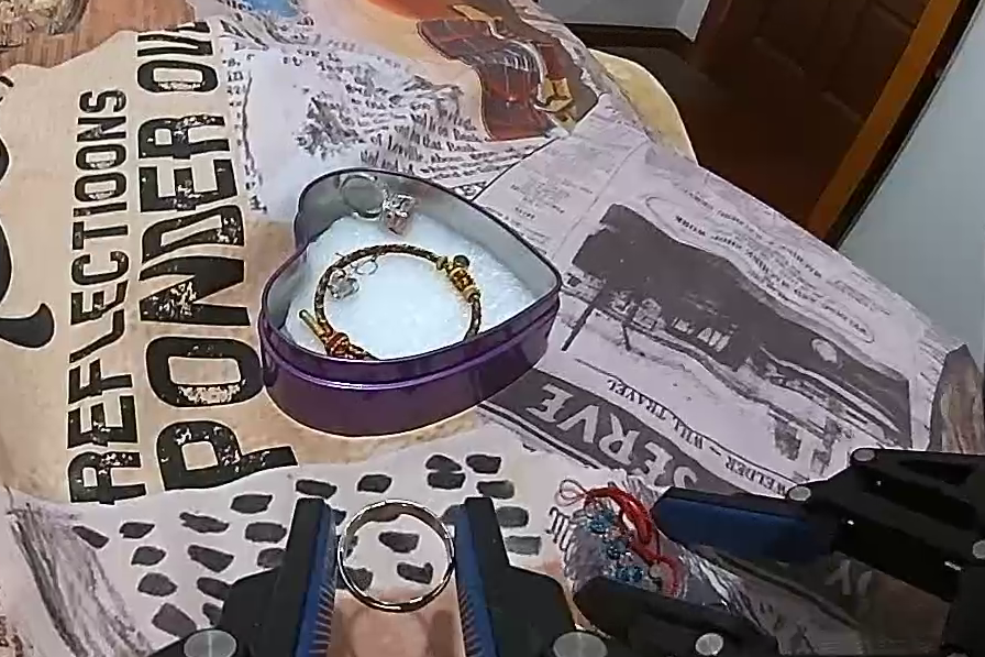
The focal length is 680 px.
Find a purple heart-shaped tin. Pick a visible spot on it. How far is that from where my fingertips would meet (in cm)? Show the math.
Where the fingertips would meet: at (397, 527), depth: about 13.1 cm
Purple heart-shaped tin: at (288, 369), depth: about 20.3 cm
Forward = object depth - fingertip depth = 20.3 - 13.1 = 7.2 cm
Right of the fingertips: about -3.3 cm
Down from the fingertips: about -2.9 cm
Total distance = sqrt(forward^2 + right^2 + down^2) = sqrt(7.2^2 + (-3.3)^2 + (-2.9)^2) = 8.4 cm
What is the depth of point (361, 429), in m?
0.215
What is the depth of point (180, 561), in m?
0.167
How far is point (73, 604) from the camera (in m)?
0.146
